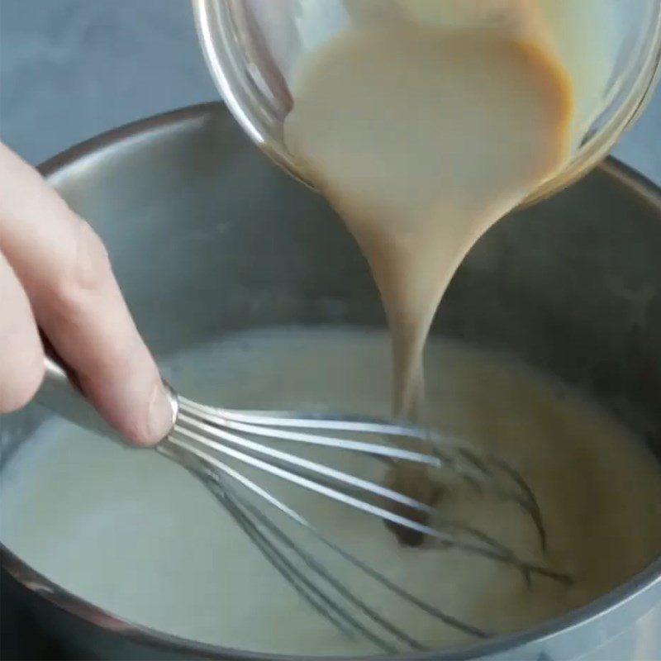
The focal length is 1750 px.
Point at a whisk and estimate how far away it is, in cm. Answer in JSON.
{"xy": [268, 456], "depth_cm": 41.8}
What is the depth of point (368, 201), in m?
0.41
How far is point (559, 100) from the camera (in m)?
0.40
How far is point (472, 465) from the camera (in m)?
0.49
